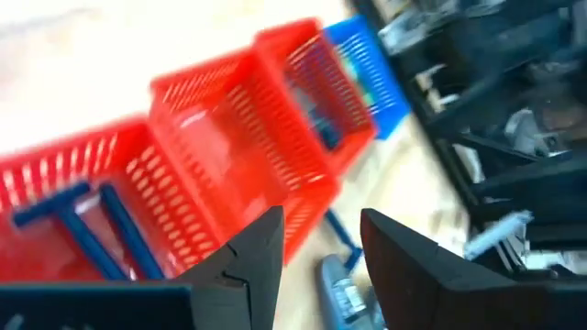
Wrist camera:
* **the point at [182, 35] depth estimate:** 30.6 cm.
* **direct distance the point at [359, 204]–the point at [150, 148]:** 29.3 cm.
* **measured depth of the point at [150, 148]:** 19.7 cm.
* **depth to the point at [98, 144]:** 17.1 cm.
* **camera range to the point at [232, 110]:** 30.1 cm.
